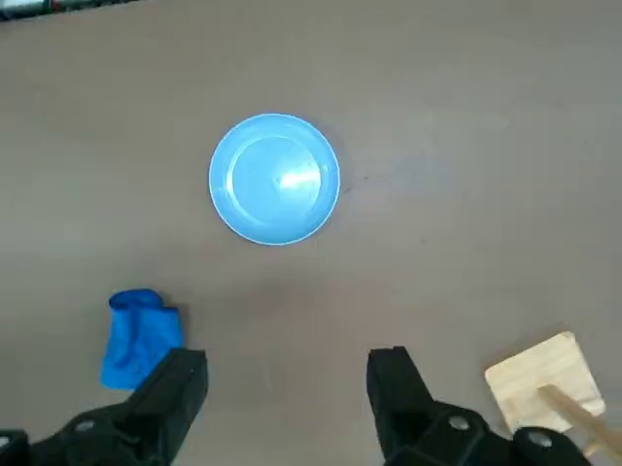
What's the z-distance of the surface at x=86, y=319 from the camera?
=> I'd estimate 0.609 metres.
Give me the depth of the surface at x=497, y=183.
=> It's about 0.595 metres away.
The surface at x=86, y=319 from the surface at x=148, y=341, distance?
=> Close to 0.119 metres.
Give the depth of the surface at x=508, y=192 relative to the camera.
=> Approximately 0.597 metres.
